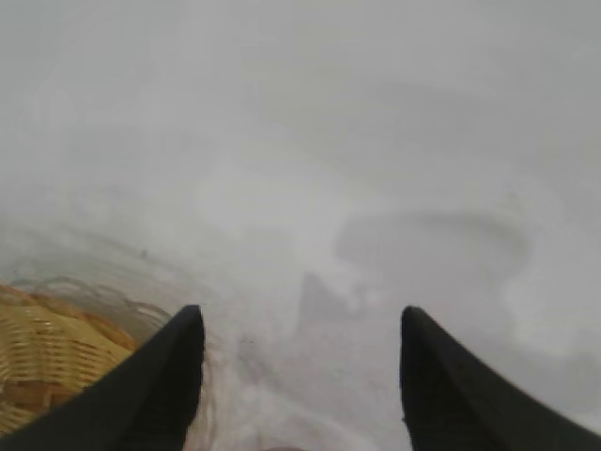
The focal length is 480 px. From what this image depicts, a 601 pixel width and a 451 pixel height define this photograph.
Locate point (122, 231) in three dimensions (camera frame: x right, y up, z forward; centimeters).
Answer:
(-9.9, -0.9, 26.4)

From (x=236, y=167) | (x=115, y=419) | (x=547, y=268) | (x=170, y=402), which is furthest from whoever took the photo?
(x=236, y=167)

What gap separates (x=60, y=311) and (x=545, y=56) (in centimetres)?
25.0

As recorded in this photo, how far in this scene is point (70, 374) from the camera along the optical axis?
248mm

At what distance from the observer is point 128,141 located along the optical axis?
0.273 m

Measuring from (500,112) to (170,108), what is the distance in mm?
172

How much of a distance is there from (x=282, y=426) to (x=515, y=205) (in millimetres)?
146

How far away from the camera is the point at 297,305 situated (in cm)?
23.3

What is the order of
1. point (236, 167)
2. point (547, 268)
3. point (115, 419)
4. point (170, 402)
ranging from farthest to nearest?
point (236, 167), point (547, 268), point (170, 402), point (115, 419)

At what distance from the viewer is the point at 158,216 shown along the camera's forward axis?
0.854 ft

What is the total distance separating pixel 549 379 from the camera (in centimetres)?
20.0

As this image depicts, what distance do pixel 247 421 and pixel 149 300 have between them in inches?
3.12

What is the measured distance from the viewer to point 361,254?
229 mm

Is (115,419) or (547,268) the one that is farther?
(547,268)

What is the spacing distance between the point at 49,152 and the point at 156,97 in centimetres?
7.4

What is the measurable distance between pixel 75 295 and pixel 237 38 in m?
0.167

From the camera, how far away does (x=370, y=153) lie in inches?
9.28

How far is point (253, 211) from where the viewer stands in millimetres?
247

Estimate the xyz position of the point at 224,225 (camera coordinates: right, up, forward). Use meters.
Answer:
(-0.041, -0.006, 0.249)

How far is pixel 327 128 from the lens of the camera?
0.244 m

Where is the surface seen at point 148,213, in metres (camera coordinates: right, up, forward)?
(-0.084, 0.001, 0.262)

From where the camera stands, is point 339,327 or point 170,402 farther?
point 339,327
